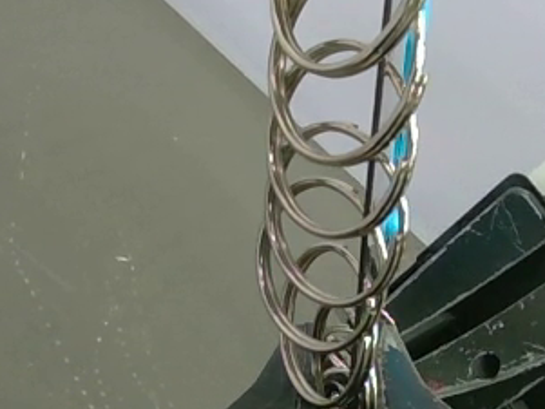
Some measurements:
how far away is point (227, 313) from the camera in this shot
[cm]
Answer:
~61.5 cm
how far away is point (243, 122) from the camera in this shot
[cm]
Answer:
~80.5 cm
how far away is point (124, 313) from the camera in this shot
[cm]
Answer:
~56.5 cm
